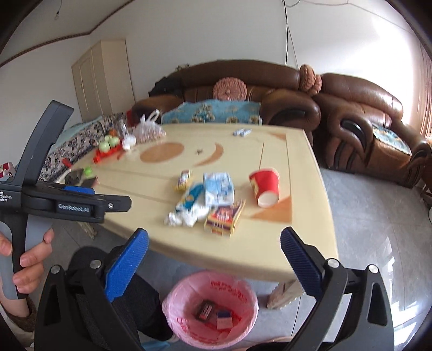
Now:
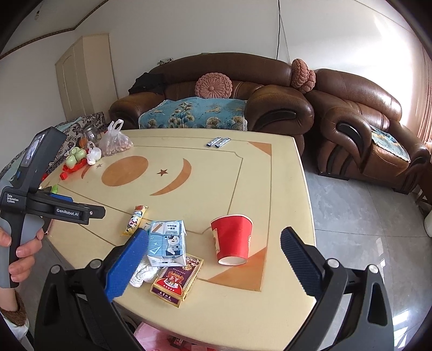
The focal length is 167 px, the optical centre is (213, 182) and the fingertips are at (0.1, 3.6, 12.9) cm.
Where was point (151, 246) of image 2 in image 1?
[208, 186]
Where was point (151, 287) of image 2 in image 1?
[205, 221]
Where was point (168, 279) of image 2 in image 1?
[220, 213]
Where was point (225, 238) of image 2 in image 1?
[262, 183]
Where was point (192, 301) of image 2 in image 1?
[239, 233]
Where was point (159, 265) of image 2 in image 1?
[211, 203]
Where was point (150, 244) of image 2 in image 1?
[207, 185]
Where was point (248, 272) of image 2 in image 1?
[279, 211]
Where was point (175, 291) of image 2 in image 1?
[227, 221]
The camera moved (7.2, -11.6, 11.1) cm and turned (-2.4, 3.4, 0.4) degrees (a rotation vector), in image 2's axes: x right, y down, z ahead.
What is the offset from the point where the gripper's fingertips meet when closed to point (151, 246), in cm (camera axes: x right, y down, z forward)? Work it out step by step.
Match in image 1: (208, 186)
Lens distortion: too large to triangulate
Depth ~ 25.5 cm
Right of the camera ~ -10.6 cm
Down from the camera ~ 10.9 cm
From the fingertips = (right, down, depth) - fingertips = (-10.6, 10.9, 25.5) - (0.1, 3.6, 12.9) = (-10.7, 7.3, 12.6) cm
Between the fingers? no
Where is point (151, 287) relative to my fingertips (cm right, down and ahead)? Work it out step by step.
Match in image 1: (205, 221)
Lens distortion: too large to triangulate
Depth ~ 23.2 cm
Right of the camera ~ -10.9 cm
Down from the camera ~ 18.4 cm
From the fingertips = (right, down, depth) - fingertips = (-10.9, 18.4, 23.2) - (0.1, 3.6, 12.9) = (-11.0, 14.8, 10.3) cm
Between the fingers? no
